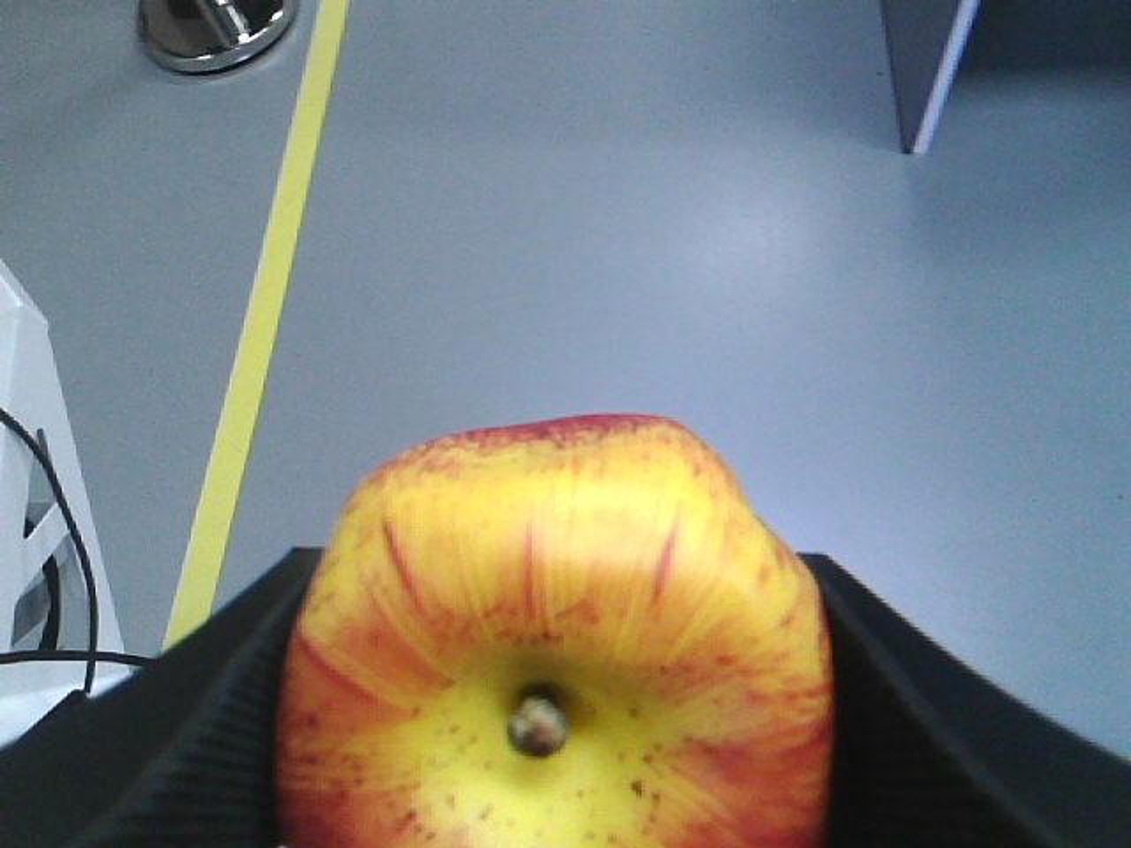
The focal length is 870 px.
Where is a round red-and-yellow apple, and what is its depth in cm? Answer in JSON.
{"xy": [559, 643], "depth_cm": 9.1}
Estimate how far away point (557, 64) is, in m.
1.56
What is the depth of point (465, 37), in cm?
161.3
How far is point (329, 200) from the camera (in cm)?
150.1
